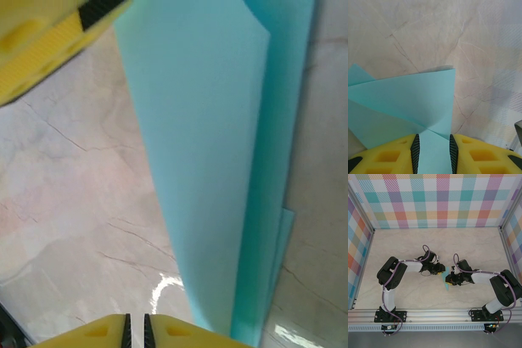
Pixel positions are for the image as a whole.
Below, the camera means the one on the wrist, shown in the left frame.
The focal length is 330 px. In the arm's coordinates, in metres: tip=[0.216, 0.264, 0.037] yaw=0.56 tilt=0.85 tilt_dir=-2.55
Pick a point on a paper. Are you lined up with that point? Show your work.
Paper: at (204, 152)
Spot straight below the gripper: (202, 283)
Gap right in the picture ≈ -0.004 m
Gap up in the picture ≈ 0.045 m
Picture right, in the arm's axes = (cos(yaw), sin(yaw)) = (cos(0.56), sin(0.56)) = (0.847, 0.531)
Picture up, in the arm's axes = (-sin(yaw), cos(yaw)) = (-0.531, 0.847)
Move = gap right * picture right + gap up * picture up = -0.004 * (0.847, 0.531) + 0.045 * (-0.531, 0.847) = (-0.027, 0.036) m
New position = tip + move = (0.216, 0.264) + (-0.027, 0.036) = (0.189, 0.300) m
Length of the move = sqrt((-0.027)^2 + 0.036^2) = 0.045 m
Lined up (within 0.02 m)? 0.045 >= 0.02, so no
